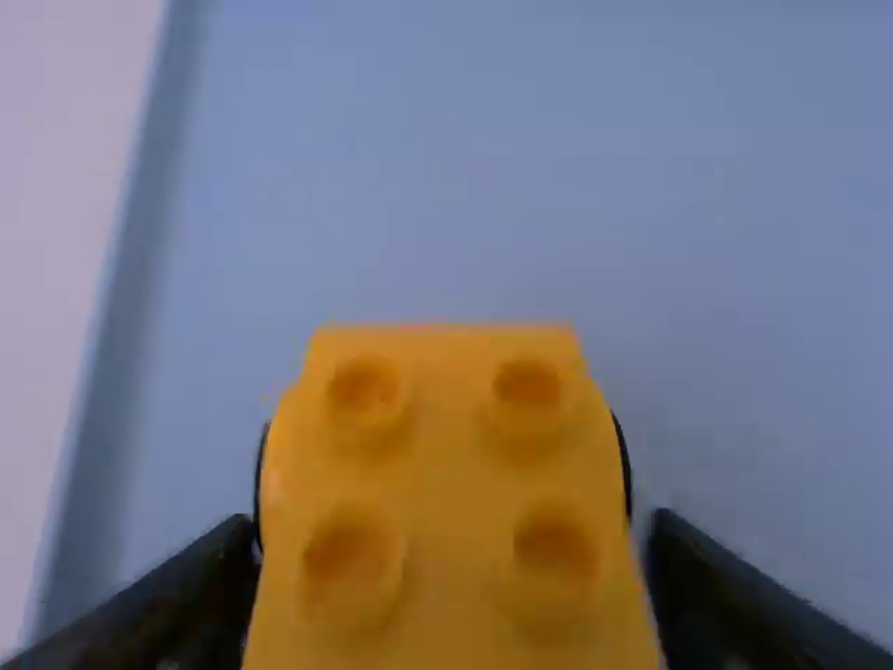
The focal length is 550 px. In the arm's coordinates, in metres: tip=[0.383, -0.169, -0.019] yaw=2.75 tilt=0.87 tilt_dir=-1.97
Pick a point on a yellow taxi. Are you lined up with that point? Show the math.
Yellow taxi: pixel (444, 468)
Going straight down, the gripper lands at: (452, 542)
Error right in the image ≈ -0.001 m
Error up in the image ≈ 0.007 m
Image right, in the arm's axes = (cos(yaw), sin(yaw)) = (cos(2.75), sin(2.75)) = (-0.924, 0.382)
Image up, in the arm's axes = (-sin(yaw), cos(yaw)) = (-0.382, -0.924)
Move = error right · image right + error up · image up = -0.001 · (-0.924, 0.382) + 0.007 · (-0.382, -0.924) = (-0.002, -0.007) m
Target = tip + move = (0.383, -0.169) + (-0.002, -0.007) = (0.381, -0.176) m
Distance to move = √((-0.002)² + (-0.007)²) = 0.007 m
Lined up (within 0.02 m)? 0.007 < 0.02, so yes
